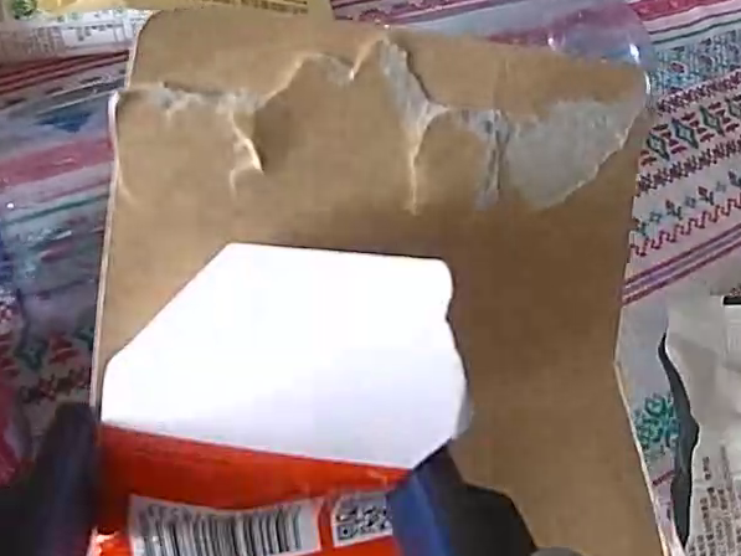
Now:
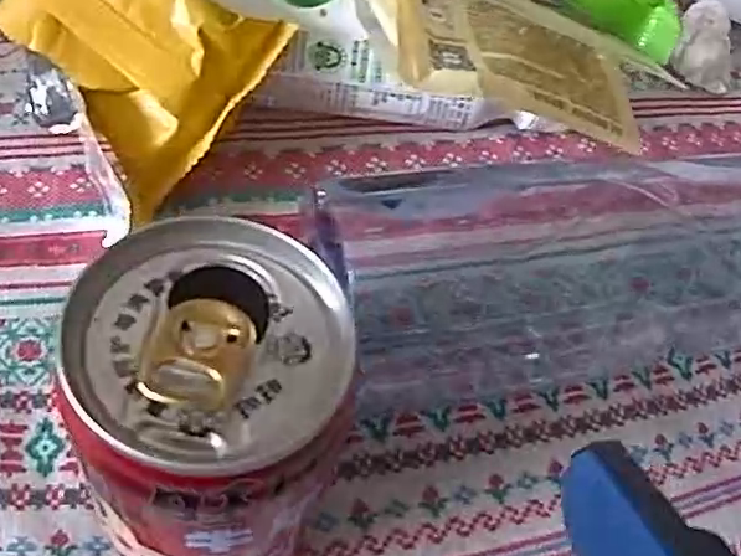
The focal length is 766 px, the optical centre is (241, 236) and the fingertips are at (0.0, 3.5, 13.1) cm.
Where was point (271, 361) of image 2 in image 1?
out of view
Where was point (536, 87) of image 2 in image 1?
out of view
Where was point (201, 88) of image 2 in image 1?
out of view
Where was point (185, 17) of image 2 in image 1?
out of view
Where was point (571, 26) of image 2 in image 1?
out of view
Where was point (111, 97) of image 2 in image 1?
out of view
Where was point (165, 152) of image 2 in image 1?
out of view
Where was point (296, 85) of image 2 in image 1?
[2, 39]
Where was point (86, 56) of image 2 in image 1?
out of view
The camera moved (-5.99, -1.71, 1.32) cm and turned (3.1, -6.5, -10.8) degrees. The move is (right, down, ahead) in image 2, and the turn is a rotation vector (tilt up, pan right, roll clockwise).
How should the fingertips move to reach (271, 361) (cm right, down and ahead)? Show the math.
Same point in image 1: out of view, so can't triangulate
Depth ~ 11.8 cm
Right of the camera = (x - centre x) * depth / focal length = (271 - 241) * 11.8 / 766 = 0.5 cm
Down from the camera = (y - centre y) * depth / focal length = (361 - 236) * 11.8 / 766 = 1.9 cm
Offset = (right, down, depth) - fingertips = (0.5, 1.9, 11.8) - (0.0, 3.5, 13.1) = (0.5, -1.6, -1.3) cm
Between the fingers? no
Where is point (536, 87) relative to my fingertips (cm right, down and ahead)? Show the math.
Same point in image 1: out of view, so can't triangulate
Depth ~ 20.3 cm
Right of the camera ~ 8.4 cm
Down from the camera ~ -4.2 cm
Offset = (right, down, depth) - fingertips = (8.4, -4.2, 20.3) - (0.0, 3.5, 13.1) = (8.4, -7.7, 7.2) cm
Between the fingers? no
